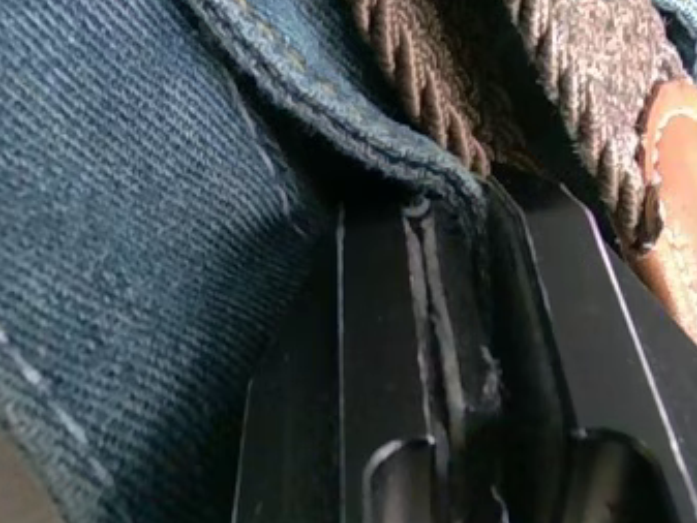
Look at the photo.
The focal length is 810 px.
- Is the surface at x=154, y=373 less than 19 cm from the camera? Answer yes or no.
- yes
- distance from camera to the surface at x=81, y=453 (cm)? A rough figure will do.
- 8 cm
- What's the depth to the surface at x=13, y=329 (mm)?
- 73 mm
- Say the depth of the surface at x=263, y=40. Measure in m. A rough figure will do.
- 0.08 m
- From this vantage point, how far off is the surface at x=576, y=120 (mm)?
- 92 mm
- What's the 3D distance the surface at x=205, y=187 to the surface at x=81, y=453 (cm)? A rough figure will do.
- 3 cm
